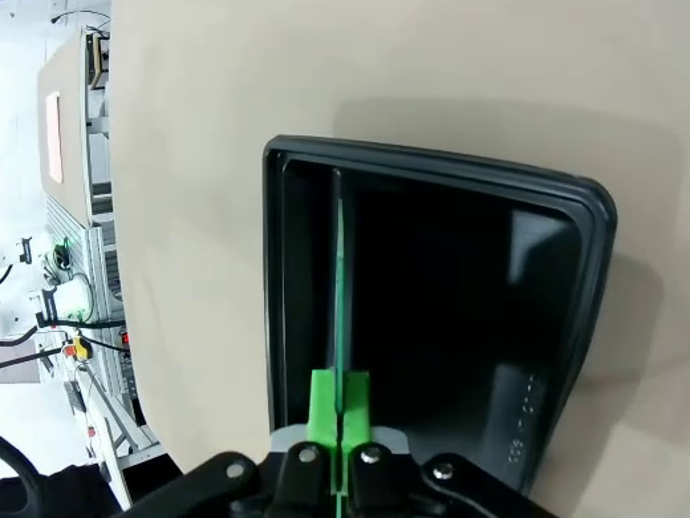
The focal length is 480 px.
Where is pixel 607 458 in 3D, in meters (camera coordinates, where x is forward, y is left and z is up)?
(0.132, -0.089, -0.066)

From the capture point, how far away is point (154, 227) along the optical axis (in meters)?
0.387

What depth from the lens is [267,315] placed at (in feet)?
0.688

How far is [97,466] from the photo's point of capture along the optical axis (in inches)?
76.76

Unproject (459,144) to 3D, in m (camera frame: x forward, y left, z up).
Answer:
(0.157, -0.040, 0.040)

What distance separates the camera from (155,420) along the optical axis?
517 mm

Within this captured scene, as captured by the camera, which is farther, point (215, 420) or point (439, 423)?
point (215, 420)

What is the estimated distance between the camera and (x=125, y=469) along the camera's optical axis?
1687mm

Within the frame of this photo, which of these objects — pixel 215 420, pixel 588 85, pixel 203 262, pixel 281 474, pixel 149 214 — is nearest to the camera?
pixel 281 474

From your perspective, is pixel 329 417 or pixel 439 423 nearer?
pixel 329 417

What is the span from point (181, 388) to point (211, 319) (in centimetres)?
12.8

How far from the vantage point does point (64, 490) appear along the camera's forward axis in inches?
73.91

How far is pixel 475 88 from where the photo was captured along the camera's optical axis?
14.8 centimetres

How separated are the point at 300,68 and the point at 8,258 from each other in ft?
7.597

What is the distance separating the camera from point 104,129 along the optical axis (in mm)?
1255

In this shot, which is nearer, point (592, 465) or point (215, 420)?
point (592, 465)

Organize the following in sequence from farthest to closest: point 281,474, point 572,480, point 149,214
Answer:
1. point 149,214
2. point 572,480
3. point 281,474

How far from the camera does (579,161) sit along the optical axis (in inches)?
5.00

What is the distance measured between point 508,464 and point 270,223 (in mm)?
135

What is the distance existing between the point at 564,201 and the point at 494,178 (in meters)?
0.019

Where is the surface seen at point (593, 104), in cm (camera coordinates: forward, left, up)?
(12.0, -7.2, 4.5)

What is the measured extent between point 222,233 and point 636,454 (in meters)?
0.255

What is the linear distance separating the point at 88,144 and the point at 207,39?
1.131m
